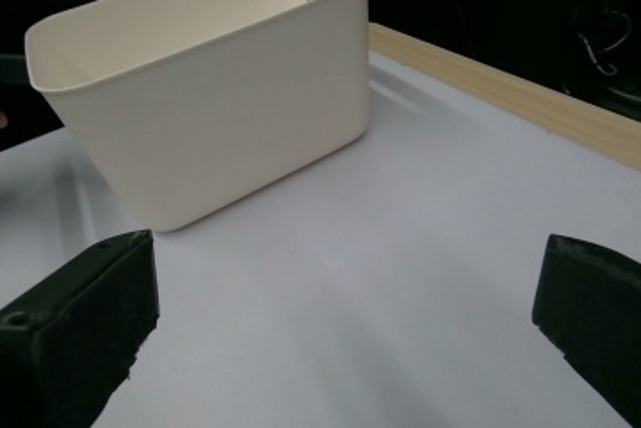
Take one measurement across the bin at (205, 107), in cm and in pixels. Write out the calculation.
Physical size ≈ 25.2 cm
Edges: (57, 115), (367, 115)
Apparent size = 367 - 57 = 310 px
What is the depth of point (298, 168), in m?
0.36
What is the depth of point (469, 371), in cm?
22.2
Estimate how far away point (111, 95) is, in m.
0.24
